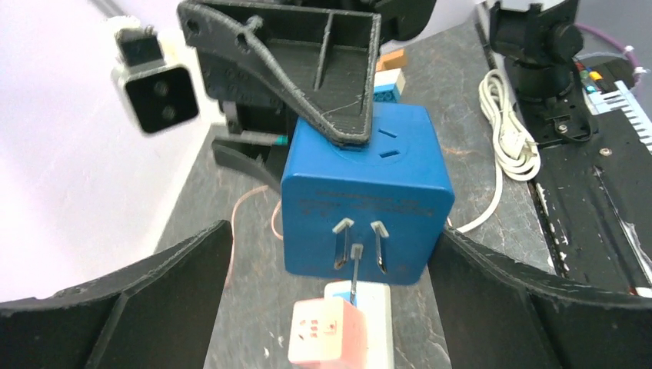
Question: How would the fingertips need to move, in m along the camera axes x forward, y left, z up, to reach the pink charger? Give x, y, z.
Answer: (0.170, 0.000, -0.119)

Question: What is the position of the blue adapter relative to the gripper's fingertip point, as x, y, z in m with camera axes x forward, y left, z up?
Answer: (-0.035, -0.014, 0.015)

